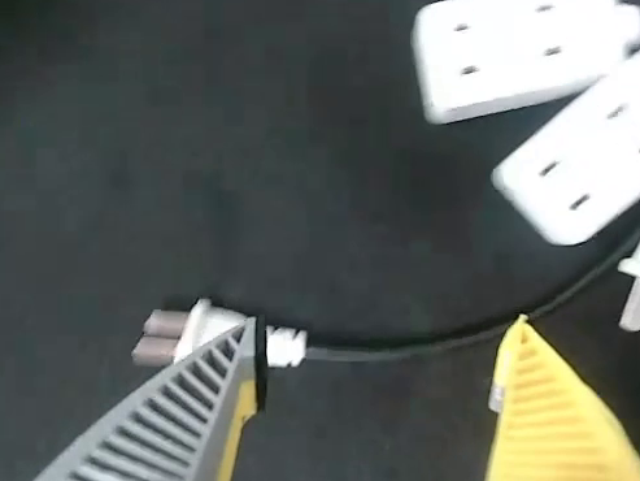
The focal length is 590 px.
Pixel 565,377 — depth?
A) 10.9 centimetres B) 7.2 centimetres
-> A
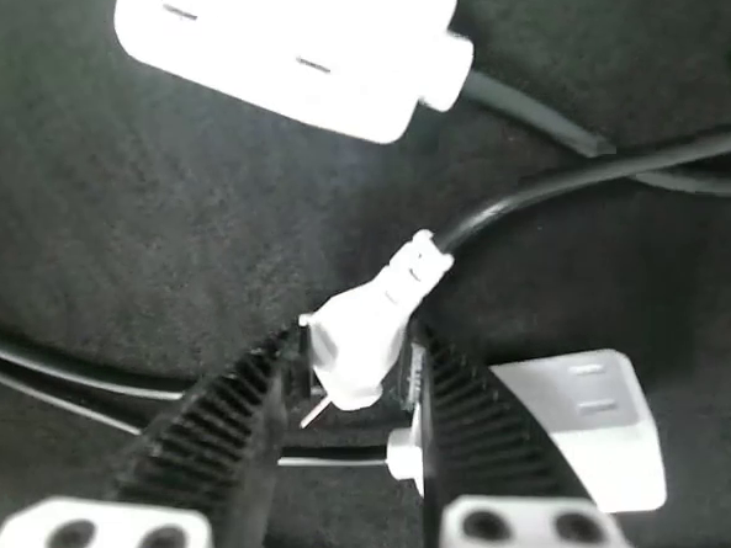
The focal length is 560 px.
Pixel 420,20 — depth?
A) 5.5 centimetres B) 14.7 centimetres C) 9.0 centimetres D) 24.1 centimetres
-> C
